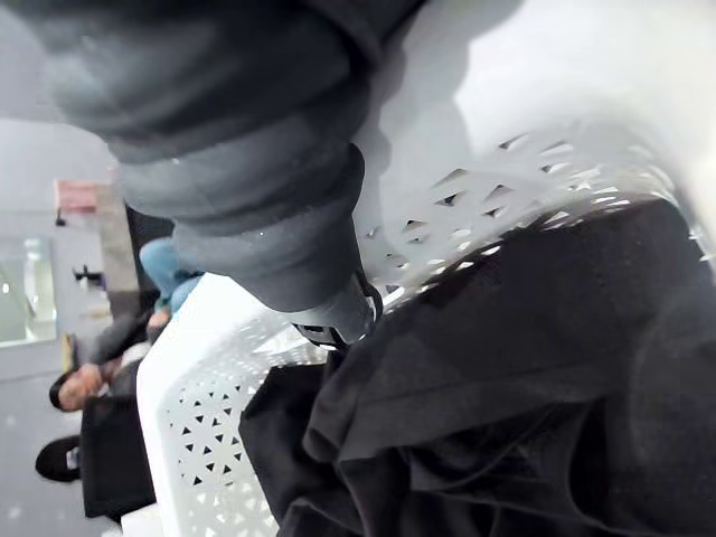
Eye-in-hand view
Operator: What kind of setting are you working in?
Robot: An indoor room
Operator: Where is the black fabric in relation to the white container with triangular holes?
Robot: The black fabric is inside the white container.
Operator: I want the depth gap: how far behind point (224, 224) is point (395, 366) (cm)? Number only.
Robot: 6.0
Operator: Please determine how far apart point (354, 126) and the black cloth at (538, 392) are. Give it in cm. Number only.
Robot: 9.2
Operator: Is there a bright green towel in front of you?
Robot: No, there is no bright green towel in view.
